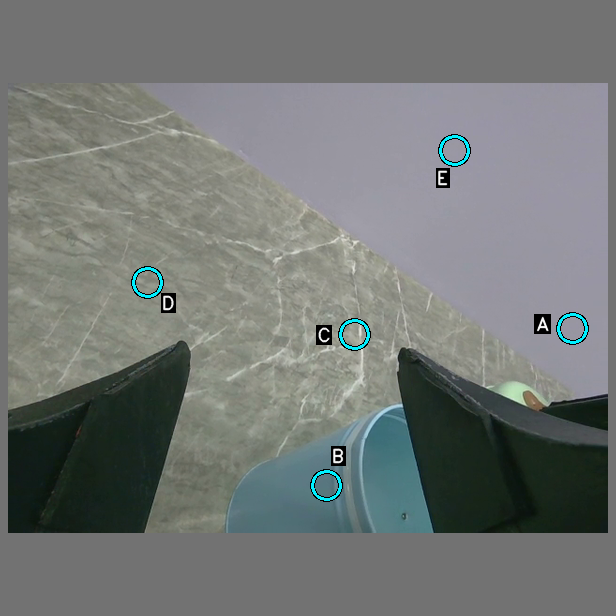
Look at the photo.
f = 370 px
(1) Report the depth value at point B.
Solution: 7.8 in.
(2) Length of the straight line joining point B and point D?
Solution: 9.8 in.
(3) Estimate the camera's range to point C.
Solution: 19.0 in.
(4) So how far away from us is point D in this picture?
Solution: 13.5 in.
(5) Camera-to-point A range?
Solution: 27.7 in.
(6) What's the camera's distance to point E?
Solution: 19.7 in.
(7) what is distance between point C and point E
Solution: 11.3 in.
